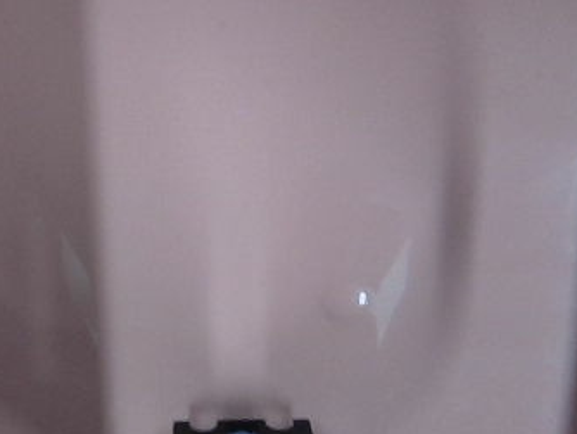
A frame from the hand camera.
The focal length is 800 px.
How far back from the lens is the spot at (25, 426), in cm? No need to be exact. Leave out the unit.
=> 17
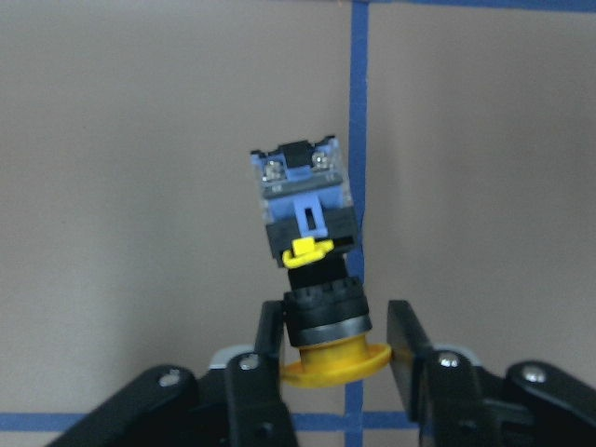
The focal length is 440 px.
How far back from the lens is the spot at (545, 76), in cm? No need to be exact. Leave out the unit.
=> 25
